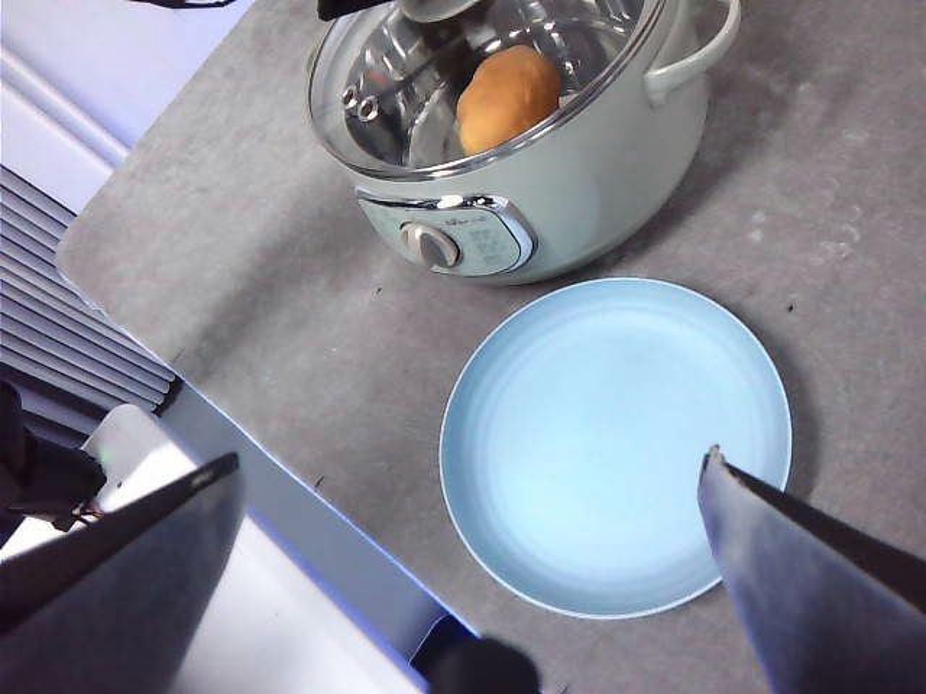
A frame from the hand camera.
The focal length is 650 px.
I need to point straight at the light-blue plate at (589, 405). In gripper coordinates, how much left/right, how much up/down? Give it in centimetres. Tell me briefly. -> Move 7.2 cm to the right and 10.9 cm down.
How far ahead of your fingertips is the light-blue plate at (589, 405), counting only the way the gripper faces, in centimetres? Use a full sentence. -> In the gripper's forward direction, the gap from the tips to the light-blue plate at (589, 405) measures 24.7 cm.
